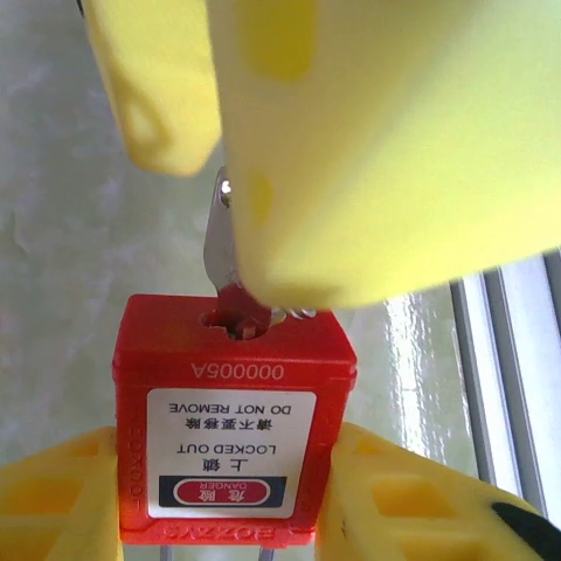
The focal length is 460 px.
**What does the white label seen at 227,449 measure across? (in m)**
0.026 meters

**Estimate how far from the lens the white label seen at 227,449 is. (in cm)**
7.7 centimeters

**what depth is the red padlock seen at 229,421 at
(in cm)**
7.4 centimeters

